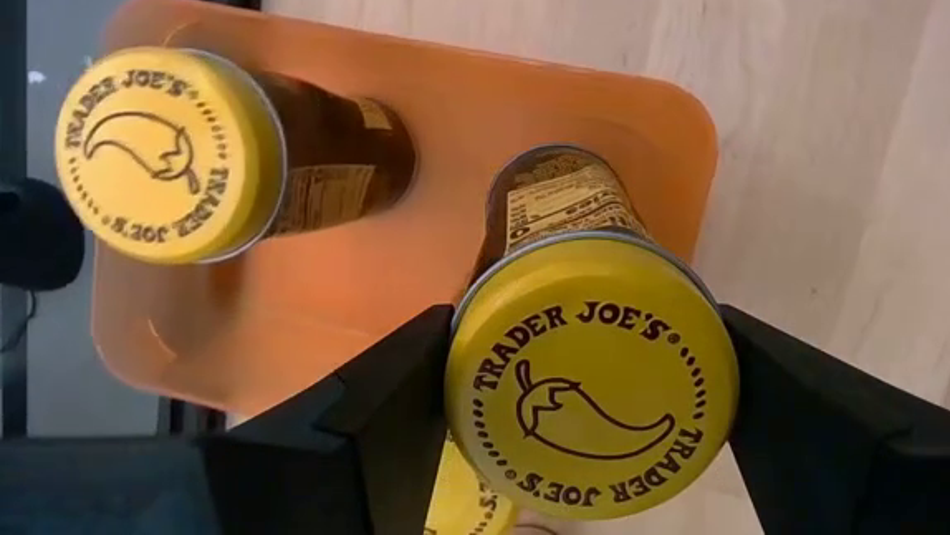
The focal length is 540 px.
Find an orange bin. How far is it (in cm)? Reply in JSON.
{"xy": [225, 333], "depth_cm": 21.7}
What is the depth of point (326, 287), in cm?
23.2
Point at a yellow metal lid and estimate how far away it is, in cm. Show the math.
Location: (167, 130)
Opposite edges: (170, 50), (170, 262)
Span in pixels = 262 − 50 = 212 px
Real span ≈ 4.5 cm
Depth = focal length × real span / span in pixels = 540 × 4.5 / 212 = 11.5 cm
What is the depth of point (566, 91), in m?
0.21
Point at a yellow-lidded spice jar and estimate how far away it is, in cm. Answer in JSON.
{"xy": [219, 156], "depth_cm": 11.2}
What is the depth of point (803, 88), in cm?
19.6
